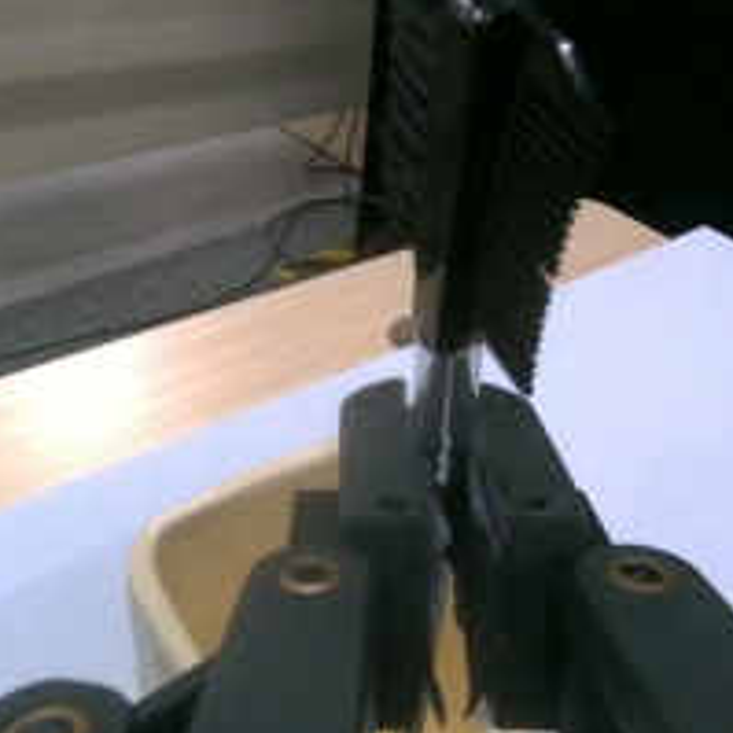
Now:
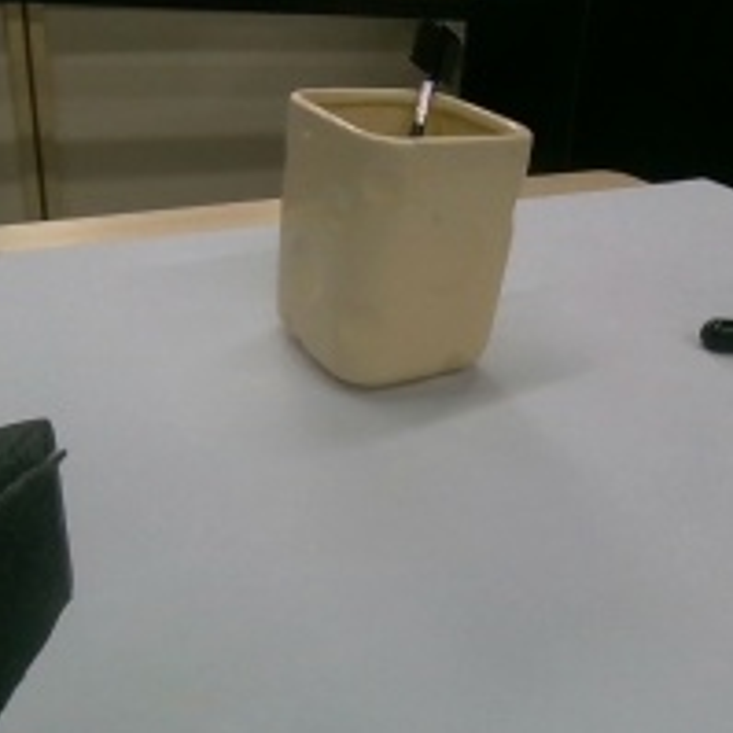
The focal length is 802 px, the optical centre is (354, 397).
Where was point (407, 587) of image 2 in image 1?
out of view
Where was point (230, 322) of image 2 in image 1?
out of view
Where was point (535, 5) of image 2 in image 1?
out of view
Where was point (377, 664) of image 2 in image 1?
out of view
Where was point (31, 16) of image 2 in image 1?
out of view
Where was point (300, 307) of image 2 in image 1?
out of view
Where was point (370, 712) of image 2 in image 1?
out of view
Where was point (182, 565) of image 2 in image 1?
out of view
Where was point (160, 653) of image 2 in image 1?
out of view
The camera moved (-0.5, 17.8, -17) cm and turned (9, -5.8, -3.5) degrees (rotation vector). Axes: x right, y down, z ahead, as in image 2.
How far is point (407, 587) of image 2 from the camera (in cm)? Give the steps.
Match in image 1: out of view, so can't triangulate
Estimated depth ≈ 24.8 cm
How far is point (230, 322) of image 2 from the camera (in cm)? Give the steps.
Match in image 1: out of view, so can't triangulate
Estimated depth ≈ 38.5 cm
